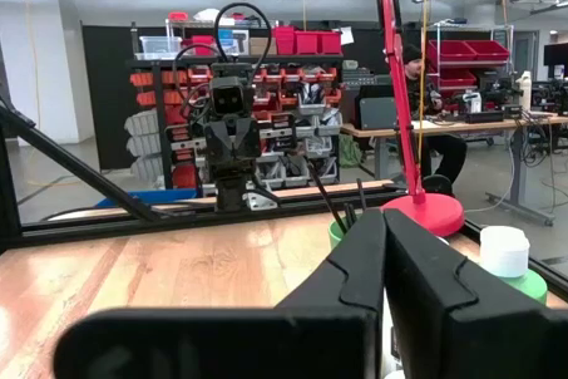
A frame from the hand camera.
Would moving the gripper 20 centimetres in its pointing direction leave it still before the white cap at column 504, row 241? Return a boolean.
false
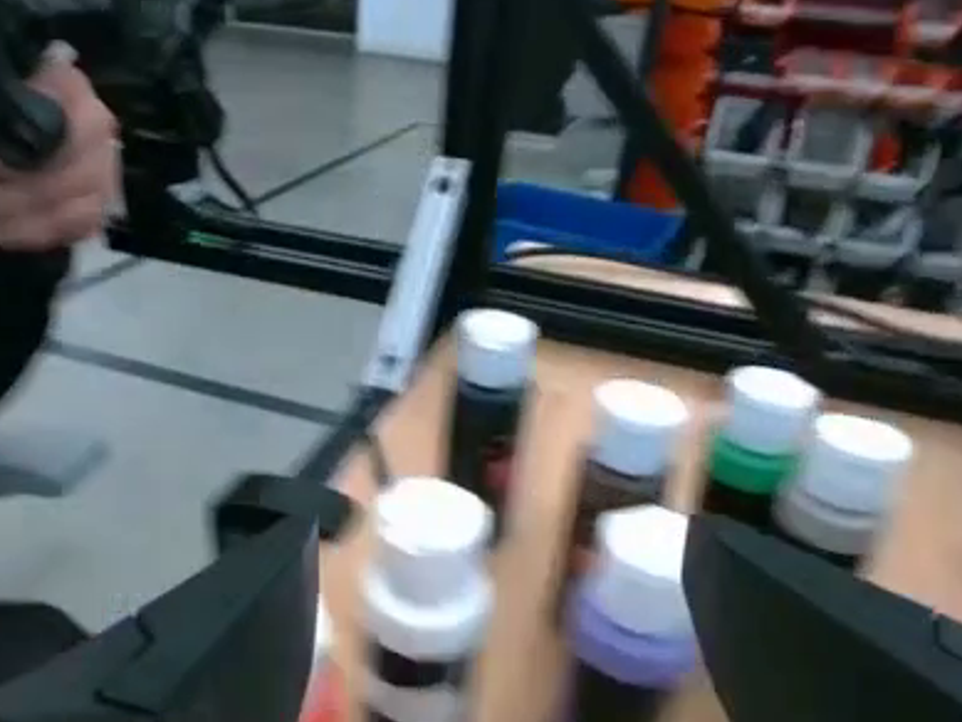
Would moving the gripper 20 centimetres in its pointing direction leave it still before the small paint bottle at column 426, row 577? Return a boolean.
false
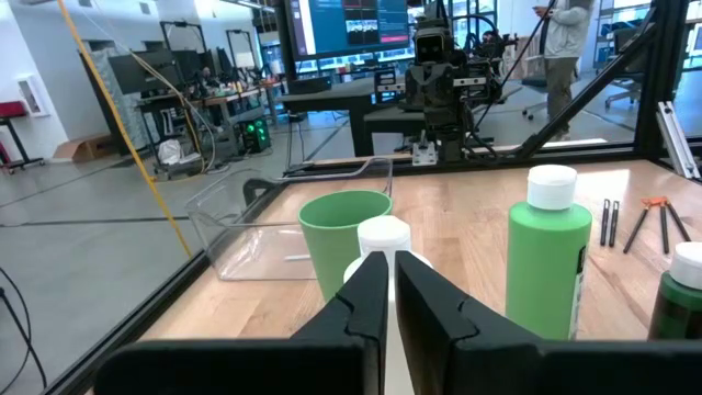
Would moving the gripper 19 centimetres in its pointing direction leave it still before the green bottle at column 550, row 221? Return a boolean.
false
